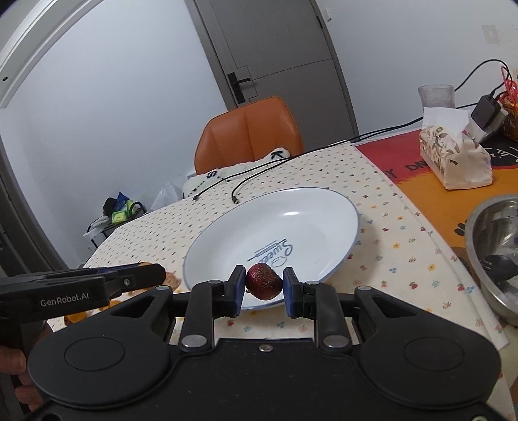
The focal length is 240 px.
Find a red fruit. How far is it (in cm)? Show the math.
Pixel: (263, 282)
Endpoints: (251, 293), (274, 271)
Size in the image = √((274 − 251)² + (293 − 271)²) = 32 px
Physical size ≈ 1.8 cm
Depth = focal length × physical size / size in the image = 240 × 1.8 / 32 = 13.5 cm
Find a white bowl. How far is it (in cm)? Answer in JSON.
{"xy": [304, 228], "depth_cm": 30.6}
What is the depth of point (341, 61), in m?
1.42
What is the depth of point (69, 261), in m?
2.13
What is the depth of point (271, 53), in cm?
144.4
